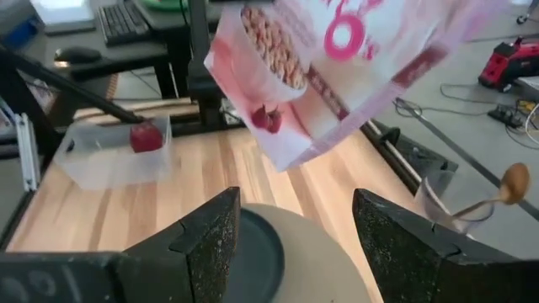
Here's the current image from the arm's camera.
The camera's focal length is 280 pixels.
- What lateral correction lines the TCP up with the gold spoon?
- About 0.270 m to the right.
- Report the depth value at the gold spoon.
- It's about 0.320 m away.
